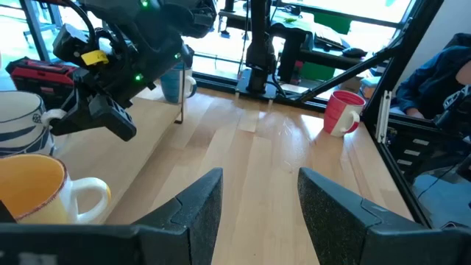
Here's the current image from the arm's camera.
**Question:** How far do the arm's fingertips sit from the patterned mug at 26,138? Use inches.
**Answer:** I estimate 12.7 inches.

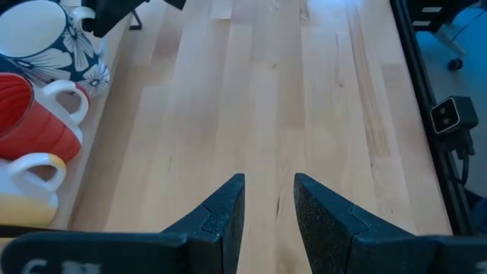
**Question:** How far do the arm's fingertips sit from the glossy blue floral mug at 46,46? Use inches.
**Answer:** I estimate 12.0 inches.

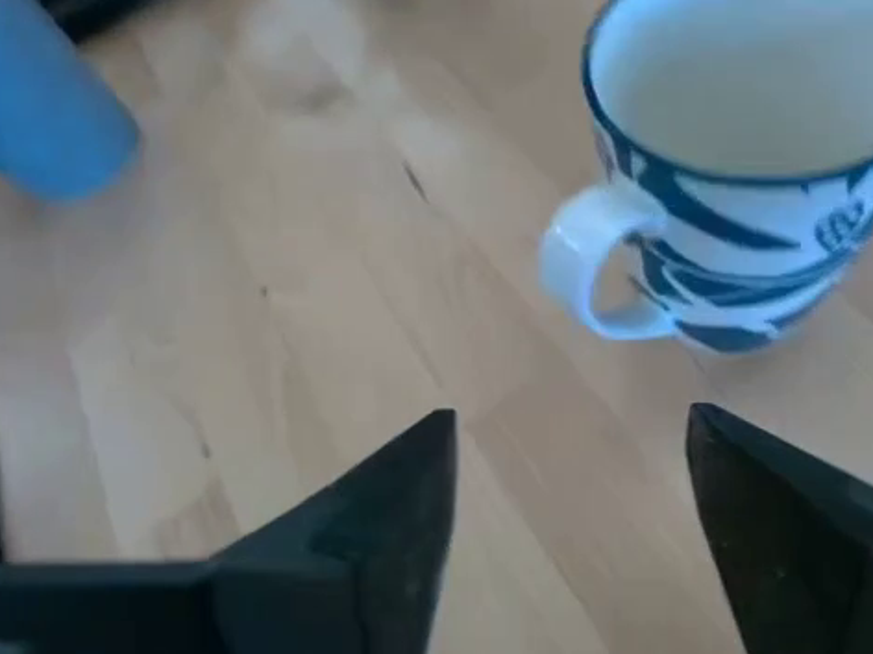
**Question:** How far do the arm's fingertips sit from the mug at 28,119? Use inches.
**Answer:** I estimate 13.4 inches.

